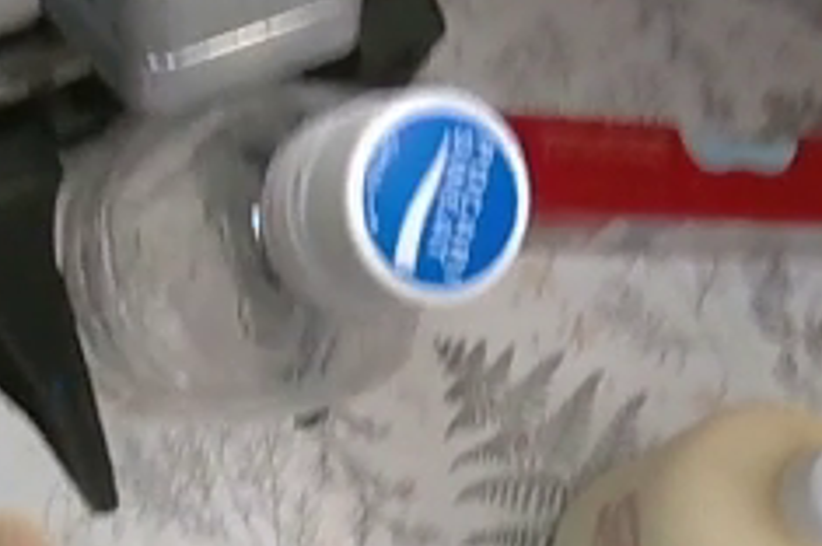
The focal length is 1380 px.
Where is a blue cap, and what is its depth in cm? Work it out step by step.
Pixel: (445, 173)
Edges: (432, 300), (457, 98)
Size in the image = sqrt((457 - 432)^2 + (300 - 98)^2) = 204 px
True size: about 2.8 cm
Depth = focal length * true size / size in the image = 1380 * 2.8 / 204 = 18.9 cm
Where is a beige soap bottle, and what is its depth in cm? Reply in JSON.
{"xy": [757, 523], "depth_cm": 41.1}
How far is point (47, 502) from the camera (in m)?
0.504
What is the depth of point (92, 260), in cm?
25.3
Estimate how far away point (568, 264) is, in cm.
56.2
